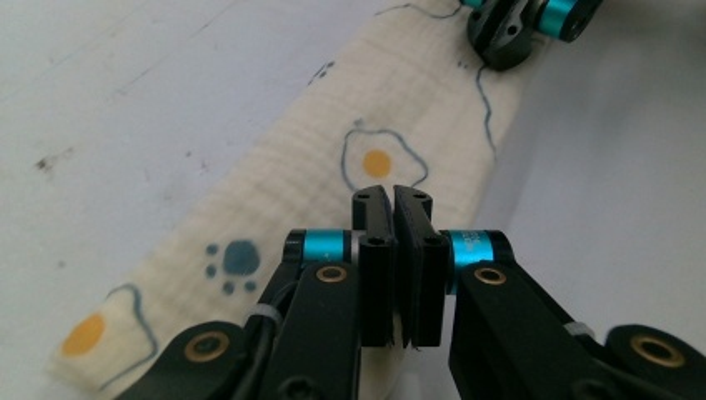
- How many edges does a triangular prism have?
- Nine edges
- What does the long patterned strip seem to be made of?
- Thin woven fabric
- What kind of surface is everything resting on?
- It is a pale, whitish flat surface with a few dark marks and scuffs.
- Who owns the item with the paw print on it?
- The photo can't tell us who owns it.
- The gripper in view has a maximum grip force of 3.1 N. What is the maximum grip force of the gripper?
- The gripper's maximum grip force is 3.1 N.
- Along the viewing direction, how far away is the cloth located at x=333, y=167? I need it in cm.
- 11.4 cm
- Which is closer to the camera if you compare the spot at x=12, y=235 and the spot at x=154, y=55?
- The spot at x=12, y=235
